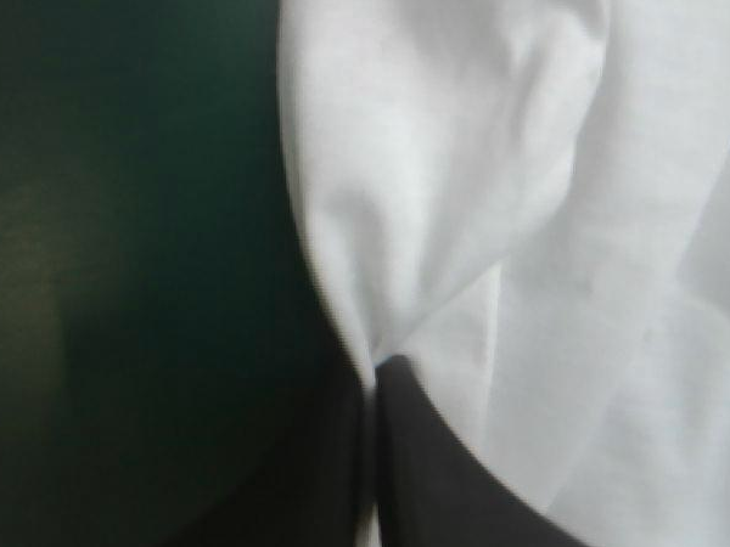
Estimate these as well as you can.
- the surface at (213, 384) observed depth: 5 inches.
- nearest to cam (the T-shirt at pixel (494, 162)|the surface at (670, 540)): The T-shirt at pixel (494, 162).
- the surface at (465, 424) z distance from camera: 5 inches.
